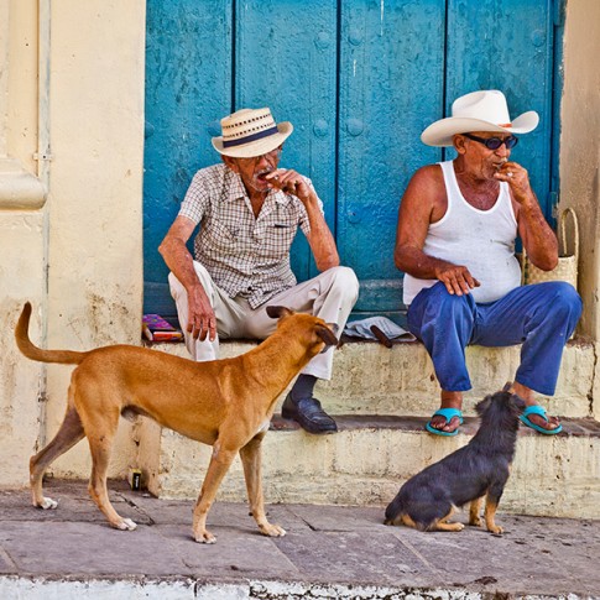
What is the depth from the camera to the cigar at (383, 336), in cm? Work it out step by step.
Opposite edges: (370, 326), (391, 347)
True size across the view ≈ 14.9 cm
Size in the image = √((391 − 370)² + (347 − 326)²) = 30 px
Focal length ≈ 2220 px
Depth = focal length × true size / size in the image = 2220 × 14.9 / 30 = 1102.6 cm
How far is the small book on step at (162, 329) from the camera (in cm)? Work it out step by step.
Opposite edges: (143, 333), (182, 333)
True size across the view ≈ 19.0 cm
Size in the image = 182 − 143 = 39 px
Depth = focal length × true size / size in the image = 2220 × 19.0 / 39 = 1081.5 cm
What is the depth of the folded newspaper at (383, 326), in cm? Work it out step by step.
Opposite edges: (342, 334), (414, 336)
True size across the view ≈ 36.5 cm
Size in the image = √((414 − 342)² + (336 − 334)²) = 72 px
Depth = focal length × true size / size in the image = 2220 × 36.5 / 72 = 1125.4 cm
